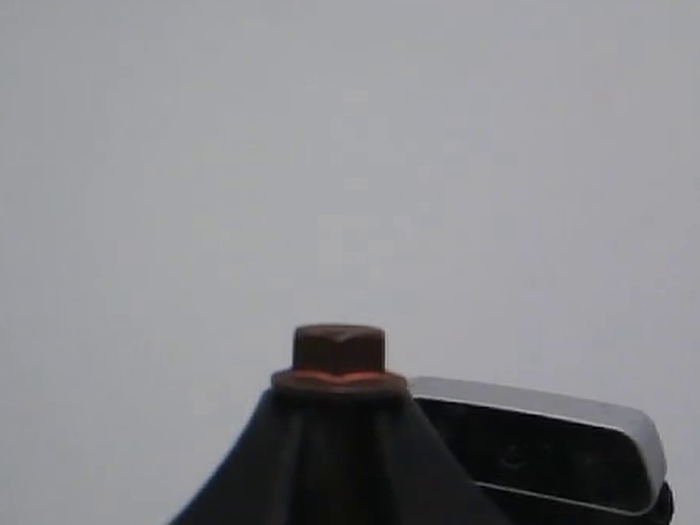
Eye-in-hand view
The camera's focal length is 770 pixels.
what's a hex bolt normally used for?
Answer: It's normally used to fasten parts together, tightened with a wrench or socket.
What depth would a depth sensor at the camera report for the bolt at (339, 349), in metres?
Answer: 0.109 metres
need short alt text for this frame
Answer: A reddish-brown hex bolt held at the tip of a dark gripper, with a silver and black device behind it against a plain grey background.
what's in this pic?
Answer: A rusty-brown flanged hex bolt sits at the end of dark gripper fingers, with part of a silver-edged device with a dark front at lower right and a blank grey backdrop.
